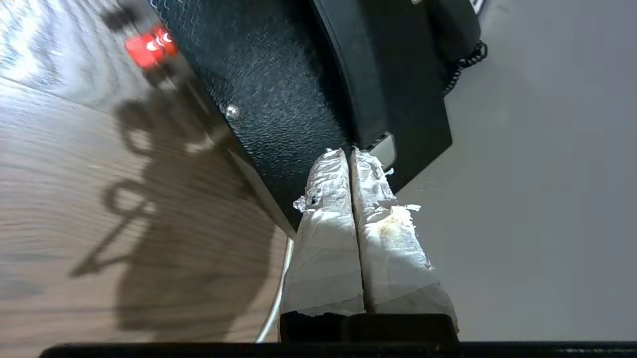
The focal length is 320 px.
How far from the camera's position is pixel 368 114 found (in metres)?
0.22

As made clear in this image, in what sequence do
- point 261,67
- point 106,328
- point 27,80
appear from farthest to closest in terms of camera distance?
point 106,328 > point 27,80 > point 261,67

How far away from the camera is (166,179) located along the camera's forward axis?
0.32 m

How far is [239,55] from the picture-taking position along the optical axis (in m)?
0.17

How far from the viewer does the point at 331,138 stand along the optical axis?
212 mm

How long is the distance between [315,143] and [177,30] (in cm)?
9.7

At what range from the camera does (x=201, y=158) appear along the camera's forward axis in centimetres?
33.3

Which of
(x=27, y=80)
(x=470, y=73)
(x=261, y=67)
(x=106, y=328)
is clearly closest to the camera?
(x=261, y=67)

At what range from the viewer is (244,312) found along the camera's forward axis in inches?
16.83

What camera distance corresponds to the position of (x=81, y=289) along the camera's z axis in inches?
12.03

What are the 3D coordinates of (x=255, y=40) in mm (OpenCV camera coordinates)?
(-34, -74, 168)

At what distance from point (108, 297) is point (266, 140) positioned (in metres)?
0.27

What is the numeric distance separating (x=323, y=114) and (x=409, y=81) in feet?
0.25

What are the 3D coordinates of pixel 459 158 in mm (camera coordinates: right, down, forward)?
(191, -29, 437)

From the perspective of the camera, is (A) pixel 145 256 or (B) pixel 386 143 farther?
(A) pixel 145 256

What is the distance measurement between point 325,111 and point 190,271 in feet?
0.87

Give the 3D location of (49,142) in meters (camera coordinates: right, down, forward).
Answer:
(-0.221, -0.030, 0.259)

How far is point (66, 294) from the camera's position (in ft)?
0.98

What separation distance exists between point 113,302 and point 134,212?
0.330 feet

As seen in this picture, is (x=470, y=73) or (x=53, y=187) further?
(x=470, y=73)

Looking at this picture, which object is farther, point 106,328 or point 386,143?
point 106,328

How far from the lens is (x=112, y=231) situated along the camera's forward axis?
305 mm

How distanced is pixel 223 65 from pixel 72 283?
10.94 inches
